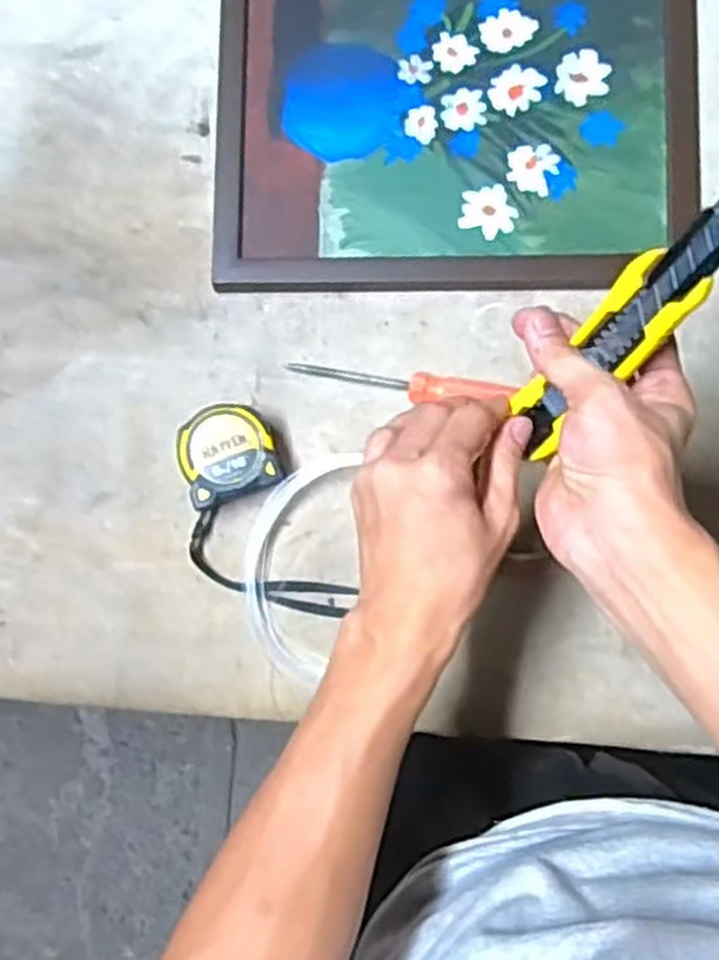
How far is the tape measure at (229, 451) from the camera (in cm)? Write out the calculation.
Opposite edges: (180, 473), (274, 434)
Physical size ≈ 7.1 cm
Size in pixels = √((274 - 180)² + (473 - 434)²) = 102 px
Focal length ≈ 860 px
Distance = focal length × physical size / size in pixels = 860 × 7.1 / 102 = 59.9 cm
